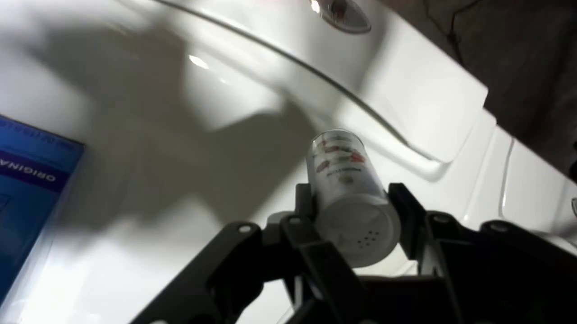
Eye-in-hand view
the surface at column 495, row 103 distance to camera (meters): 1.800
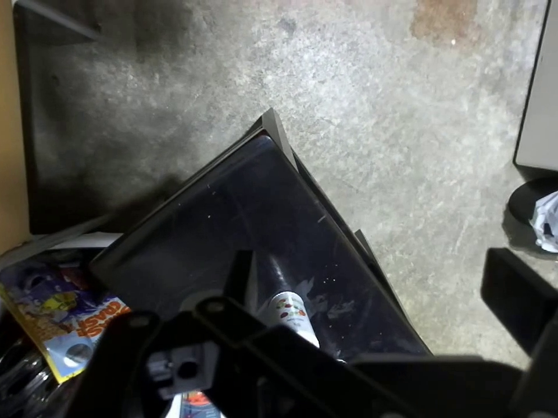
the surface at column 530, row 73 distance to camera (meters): 1.153
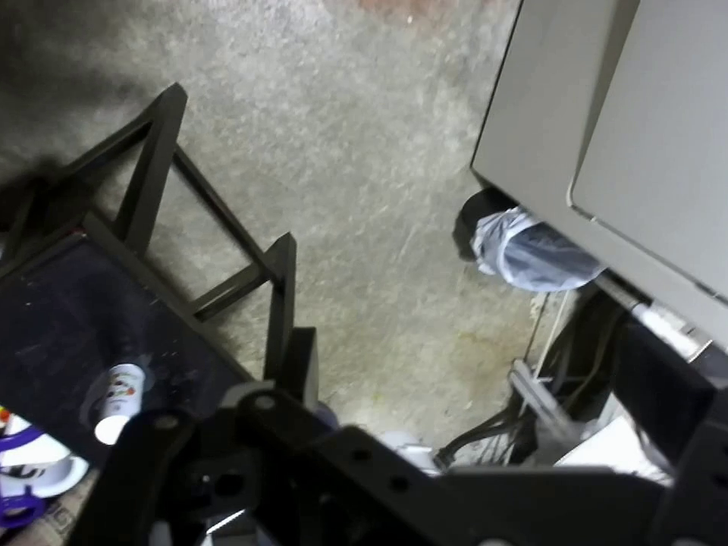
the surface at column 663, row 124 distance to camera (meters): 0.816
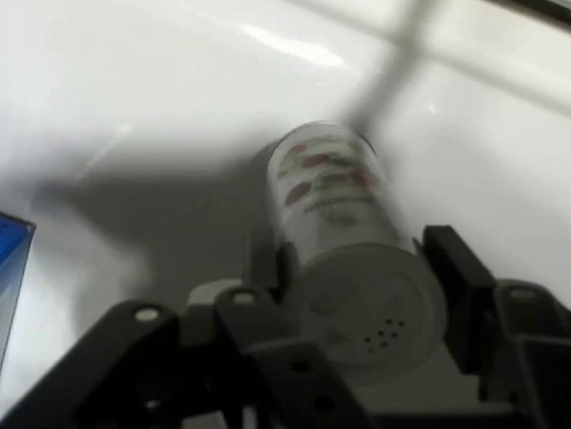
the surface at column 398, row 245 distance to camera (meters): 0.150
